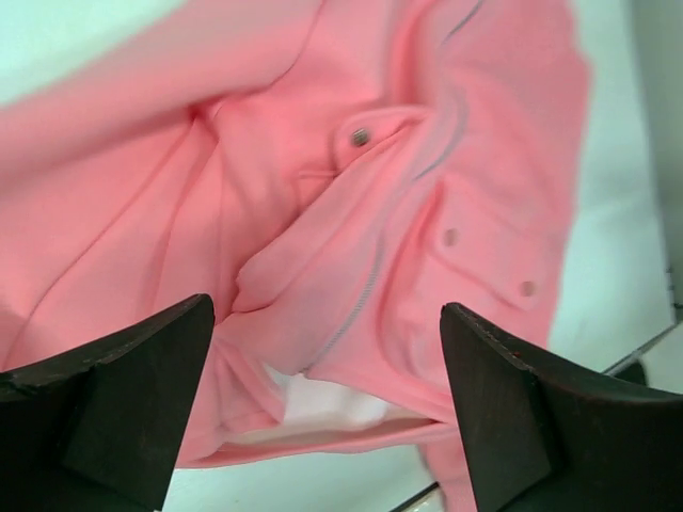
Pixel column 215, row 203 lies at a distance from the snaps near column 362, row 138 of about one hundred nineteen millimetres.
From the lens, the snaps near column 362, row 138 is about three hundred nine millimetres away.
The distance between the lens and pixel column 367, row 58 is three hundred thirteen millimetres.
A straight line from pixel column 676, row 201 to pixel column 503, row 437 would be seven hundred seventy millimetres long.
